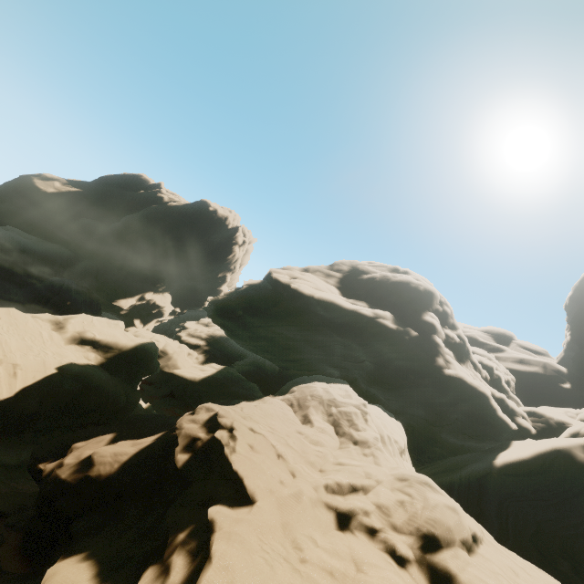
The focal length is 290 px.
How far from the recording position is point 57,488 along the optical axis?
30.3 feet

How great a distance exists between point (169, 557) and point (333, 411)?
921 centimetres

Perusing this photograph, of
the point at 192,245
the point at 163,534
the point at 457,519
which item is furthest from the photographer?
the point at 192,245

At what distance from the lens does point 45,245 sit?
142 ft

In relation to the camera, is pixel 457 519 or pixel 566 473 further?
pixel 566 473

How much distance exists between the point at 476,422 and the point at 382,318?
651 inches

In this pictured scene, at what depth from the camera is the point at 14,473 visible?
15.0 meters

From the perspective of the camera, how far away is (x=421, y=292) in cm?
3186

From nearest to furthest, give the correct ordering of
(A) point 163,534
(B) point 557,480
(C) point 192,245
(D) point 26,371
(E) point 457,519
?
(A) point 163,534 < (E) point 457,519 < (D) point 26,371 < (B) point 557,480 < (C) point 192,245

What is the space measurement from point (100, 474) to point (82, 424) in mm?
14728

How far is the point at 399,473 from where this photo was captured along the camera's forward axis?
10.7m

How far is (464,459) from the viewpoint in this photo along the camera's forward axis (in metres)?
28.3

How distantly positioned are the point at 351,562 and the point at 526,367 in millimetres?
61105

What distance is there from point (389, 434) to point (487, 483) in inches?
632

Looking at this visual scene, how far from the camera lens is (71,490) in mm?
9203

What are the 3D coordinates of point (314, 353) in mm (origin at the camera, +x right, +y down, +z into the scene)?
(2222, 6120, 29016)

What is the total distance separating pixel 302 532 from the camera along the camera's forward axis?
7.70 meters

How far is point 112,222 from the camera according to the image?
5369cm

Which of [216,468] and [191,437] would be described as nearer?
[216,468]

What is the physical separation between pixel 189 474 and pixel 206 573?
12.1 ft

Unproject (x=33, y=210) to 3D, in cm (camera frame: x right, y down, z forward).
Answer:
(-4416, -1394, 4984)

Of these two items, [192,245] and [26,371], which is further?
[192,245]

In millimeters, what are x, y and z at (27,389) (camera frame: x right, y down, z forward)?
(-15549, 5720, 17188)
